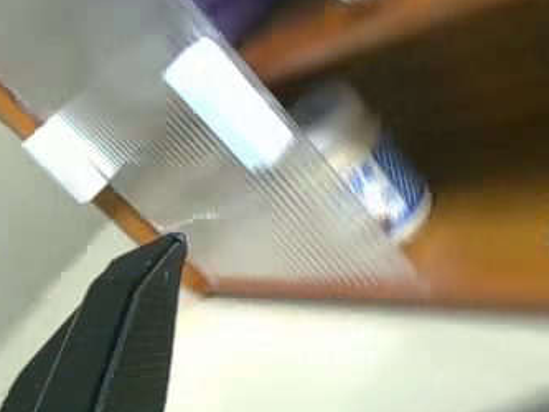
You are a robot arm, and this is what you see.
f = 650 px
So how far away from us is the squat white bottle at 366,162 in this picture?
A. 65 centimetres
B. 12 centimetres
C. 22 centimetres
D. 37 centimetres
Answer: D. 37 centimetres
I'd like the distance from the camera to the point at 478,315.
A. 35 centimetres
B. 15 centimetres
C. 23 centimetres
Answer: A. 35 centimetres
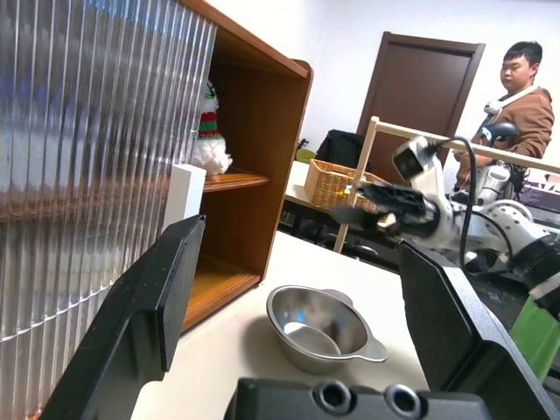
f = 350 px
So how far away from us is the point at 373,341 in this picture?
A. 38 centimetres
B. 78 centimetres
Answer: A. 38 centimetres
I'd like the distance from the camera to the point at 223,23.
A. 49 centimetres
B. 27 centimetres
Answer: B. 27 centimetres
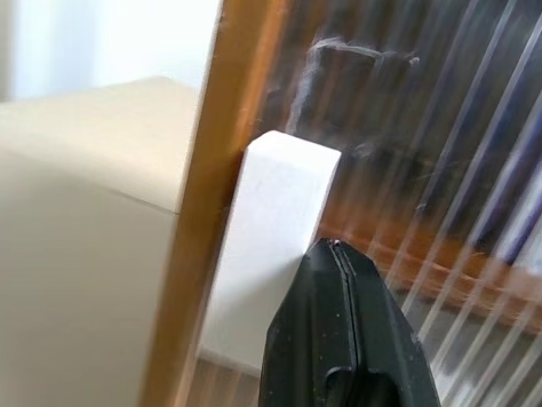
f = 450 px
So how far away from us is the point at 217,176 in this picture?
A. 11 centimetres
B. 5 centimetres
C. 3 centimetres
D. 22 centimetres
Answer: A. 11 centimetres
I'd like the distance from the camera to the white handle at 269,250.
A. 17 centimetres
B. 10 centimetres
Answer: B. 10 centimetres
